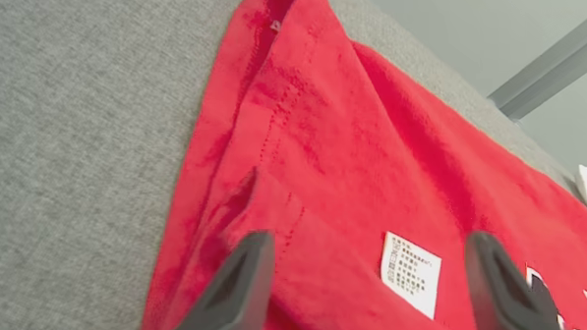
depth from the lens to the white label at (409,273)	0.173 meters
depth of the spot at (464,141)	0.237 meters
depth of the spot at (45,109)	0.140 meters
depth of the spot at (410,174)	0.204 meters
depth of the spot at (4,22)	0.150 meters
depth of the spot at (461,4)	0.608 meters
